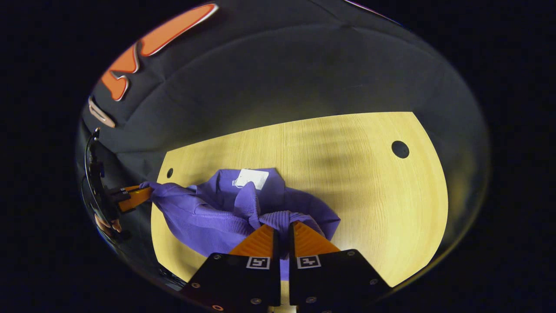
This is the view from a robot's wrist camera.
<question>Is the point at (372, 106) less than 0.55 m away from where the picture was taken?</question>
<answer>Yes</answer>
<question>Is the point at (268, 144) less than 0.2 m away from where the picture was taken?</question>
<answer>No</answer>
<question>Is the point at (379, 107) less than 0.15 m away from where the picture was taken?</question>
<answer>No</answer>
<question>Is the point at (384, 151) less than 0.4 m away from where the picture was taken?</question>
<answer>Yes</answer>
